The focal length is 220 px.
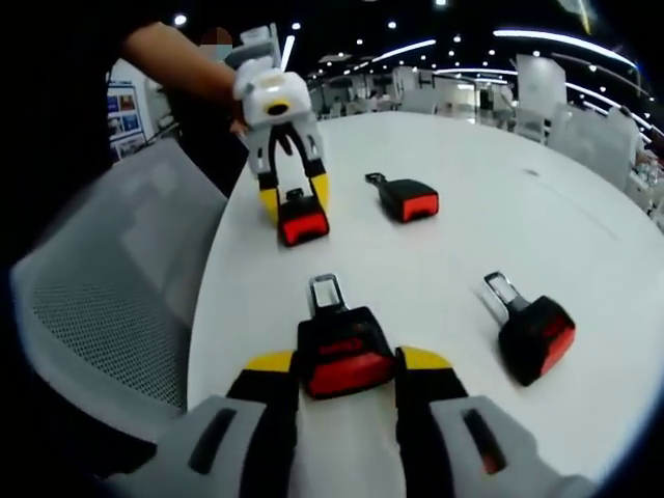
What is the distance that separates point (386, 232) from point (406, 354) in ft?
0.464

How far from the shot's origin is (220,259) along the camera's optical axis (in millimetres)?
234

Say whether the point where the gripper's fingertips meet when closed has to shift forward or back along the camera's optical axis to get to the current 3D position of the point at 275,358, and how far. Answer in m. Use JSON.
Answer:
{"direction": "back", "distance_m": 0.032}

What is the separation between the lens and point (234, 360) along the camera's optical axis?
0.133m

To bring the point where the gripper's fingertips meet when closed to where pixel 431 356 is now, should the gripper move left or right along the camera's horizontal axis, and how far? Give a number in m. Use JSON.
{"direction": "right", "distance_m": 0.040}

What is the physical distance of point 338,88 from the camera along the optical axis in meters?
4.902

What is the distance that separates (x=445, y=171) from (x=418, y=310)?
29.1 cm

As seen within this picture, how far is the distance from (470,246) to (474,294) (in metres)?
0.059

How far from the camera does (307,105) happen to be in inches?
7.76

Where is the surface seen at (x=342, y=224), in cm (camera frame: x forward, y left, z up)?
(24.5, -0.4, 3.3)

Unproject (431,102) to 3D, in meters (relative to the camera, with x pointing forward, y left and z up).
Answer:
(1.196, -0.655, 1.092)

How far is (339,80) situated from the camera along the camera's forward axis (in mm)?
4753

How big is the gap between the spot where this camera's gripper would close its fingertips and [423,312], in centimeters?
6.2

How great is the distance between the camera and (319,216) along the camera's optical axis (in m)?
0.218

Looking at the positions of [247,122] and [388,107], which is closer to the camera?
[247,122]

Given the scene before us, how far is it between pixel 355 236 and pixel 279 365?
0.523 ft

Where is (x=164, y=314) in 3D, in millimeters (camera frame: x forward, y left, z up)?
(163, 177, -61)

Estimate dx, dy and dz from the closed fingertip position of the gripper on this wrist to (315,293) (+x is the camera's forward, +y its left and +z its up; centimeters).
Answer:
(4.2, 2.2, 3.2)

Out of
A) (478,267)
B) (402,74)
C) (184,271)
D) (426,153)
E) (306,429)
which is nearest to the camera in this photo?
(306,429)

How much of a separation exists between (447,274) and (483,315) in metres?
0.048

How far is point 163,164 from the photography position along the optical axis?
25.6 cm

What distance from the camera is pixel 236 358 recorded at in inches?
5.31

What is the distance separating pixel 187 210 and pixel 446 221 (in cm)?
37.2

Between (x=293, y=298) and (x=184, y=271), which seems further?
(x=184, y=271)

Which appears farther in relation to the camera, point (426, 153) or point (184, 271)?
point (426, 153)

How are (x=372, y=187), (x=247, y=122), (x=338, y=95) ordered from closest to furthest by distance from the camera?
(x=247, y=122)
(x=372, y=187)
(x=338, y=95)

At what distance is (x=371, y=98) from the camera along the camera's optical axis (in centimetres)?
459.6
